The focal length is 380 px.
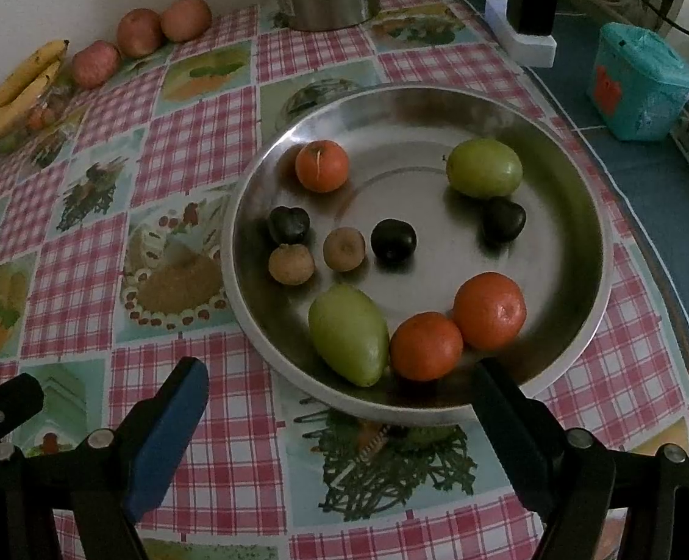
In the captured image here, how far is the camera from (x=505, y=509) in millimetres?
148

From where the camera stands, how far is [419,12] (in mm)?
359

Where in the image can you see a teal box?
[641, 86]

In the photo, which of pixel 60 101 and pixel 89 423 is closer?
pixel 89 423

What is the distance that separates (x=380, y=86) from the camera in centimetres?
25.3

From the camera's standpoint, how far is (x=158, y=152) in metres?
0.309

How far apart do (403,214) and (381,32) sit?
251mm

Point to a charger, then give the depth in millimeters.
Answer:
[531,10], 249 millimeters

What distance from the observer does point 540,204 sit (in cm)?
22.2

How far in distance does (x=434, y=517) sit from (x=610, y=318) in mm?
154

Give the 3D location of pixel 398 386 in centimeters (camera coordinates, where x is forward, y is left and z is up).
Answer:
(18.3, -2.7, -5.4)

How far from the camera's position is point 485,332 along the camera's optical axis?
17.2 centimetres

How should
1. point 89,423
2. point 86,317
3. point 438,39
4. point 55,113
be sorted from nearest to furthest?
point 89,423, point 86,317, point 438,39, point 55,113

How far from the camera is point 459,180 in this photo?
0.721ft

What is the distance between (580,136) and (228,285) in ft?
0.960

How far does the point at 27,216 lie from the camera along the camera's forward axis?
0.314 metres

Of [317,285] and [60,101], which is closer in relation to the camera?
[317,285]

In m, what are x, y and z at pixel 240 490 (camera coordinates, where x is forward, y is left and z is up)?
(0.174, 0.055, -0.115)

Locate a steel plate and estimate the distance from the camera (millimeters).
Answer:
(577, 184), 199 millimeters

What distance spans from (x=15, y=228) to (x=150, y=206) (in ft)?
0.753
